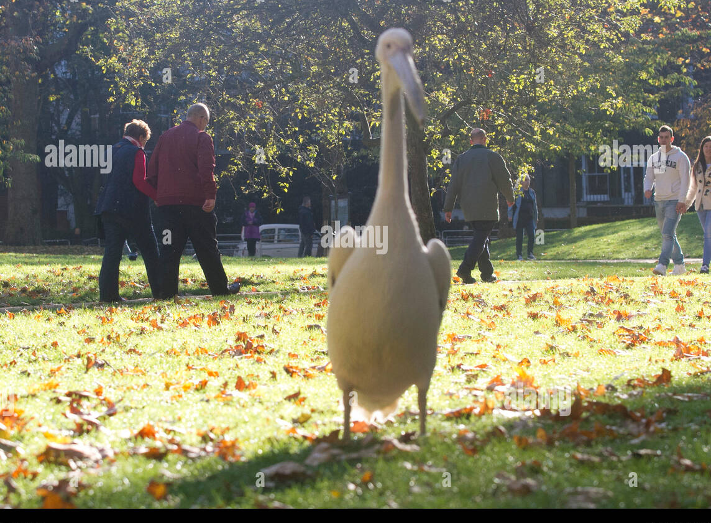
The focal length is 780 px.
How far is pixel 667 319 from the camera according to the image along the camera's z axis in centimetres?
870

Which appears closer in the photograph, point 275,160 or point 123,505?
point 123,505

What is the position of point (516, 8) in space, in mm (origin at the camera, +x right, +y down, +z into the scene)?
(2935, -4604, 14270)

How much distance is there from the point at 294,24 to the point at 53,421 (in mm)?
11444

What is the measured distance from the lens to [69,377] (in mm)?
6022

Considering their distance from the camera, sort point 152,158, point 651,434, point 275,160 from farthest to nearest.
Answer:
point 275,160, point 152,158, point 651,434

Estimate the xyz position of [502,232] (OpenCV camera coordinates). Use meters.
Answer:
(5.81, -1.13, 30.94)

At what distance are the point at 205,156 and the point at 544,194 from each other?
1129 inches

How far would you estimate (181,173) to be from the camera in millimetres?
10145

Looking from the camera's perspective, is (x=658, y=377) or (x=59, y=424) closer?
(x=59, y=424)

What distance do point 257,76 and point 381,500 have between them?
567 inches

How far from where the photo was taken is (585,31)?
1541 cm

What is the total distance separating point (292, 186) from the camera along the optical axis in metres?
36.4

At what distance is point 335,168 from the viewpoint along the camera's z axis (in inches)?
956

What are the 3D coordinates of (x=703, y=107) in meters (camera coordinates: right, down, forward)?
(12.08, -5.35, 27.23)

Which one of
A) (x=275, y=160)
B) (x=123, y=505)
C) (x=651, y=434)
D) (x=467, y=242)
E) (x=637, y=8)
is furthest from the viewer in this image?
(x=467, y=242)

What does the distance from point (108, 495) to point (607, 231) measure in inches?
981

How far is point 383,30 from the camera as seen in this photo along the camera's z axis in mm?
14835

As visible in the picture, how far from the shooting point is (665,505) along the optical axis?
10.6 feet

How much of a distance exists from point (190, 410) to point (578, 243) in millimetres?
21428

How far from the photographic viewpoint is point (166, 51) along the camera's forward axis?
49.6 feet

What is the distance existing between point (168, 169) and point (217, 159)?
28331 millimetres

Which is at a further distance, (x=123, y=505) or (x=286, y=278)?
(x=286, y=278)
